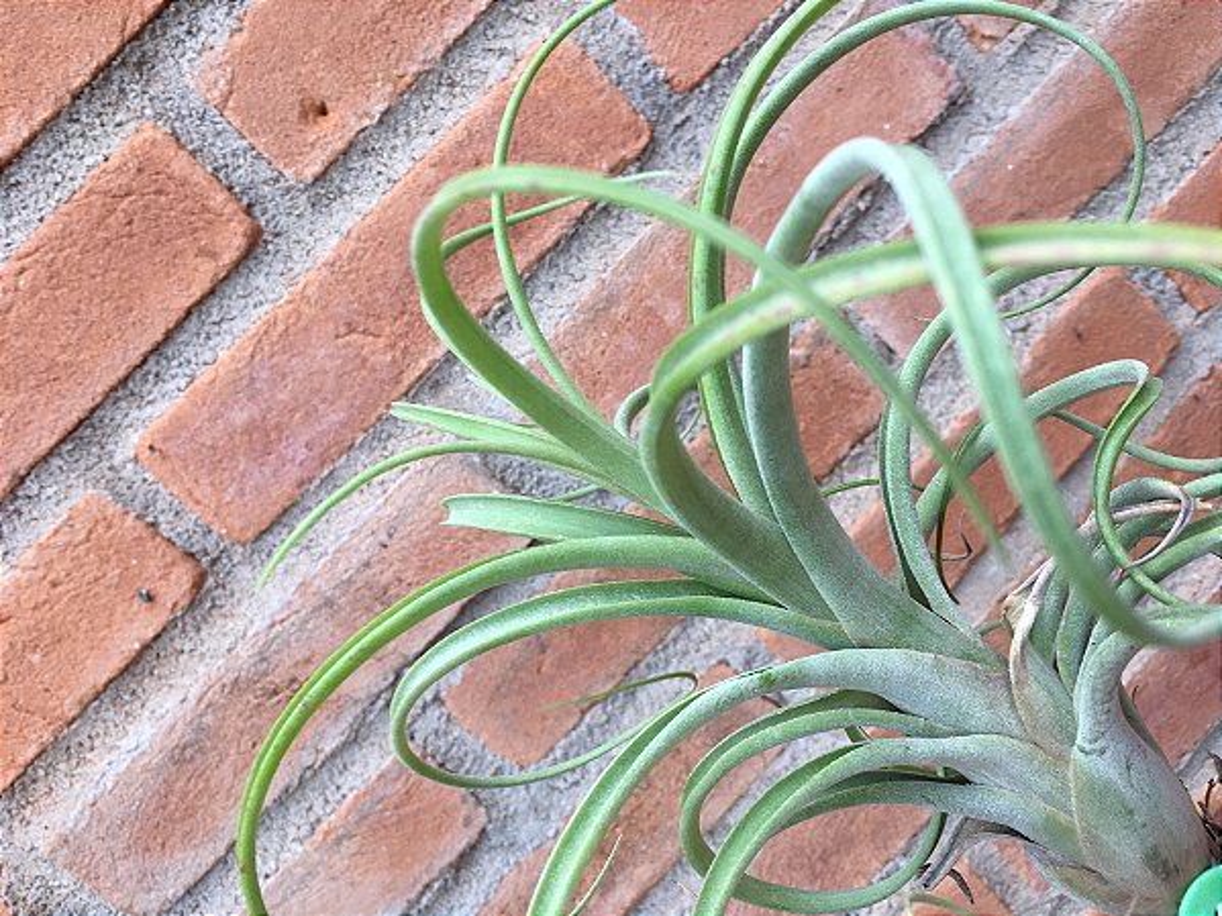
[INFO] the red brick located at (368, 317) maximum length: 8.2 in.
[INFO] dist the bulbous plant base located at (1137, 827) to the red brick located at (368, 317): 12.2 in.
[INFO] farther target (the red brick located at (368, 317), the bulbous plant base located at (1137, 827)): The red brick.
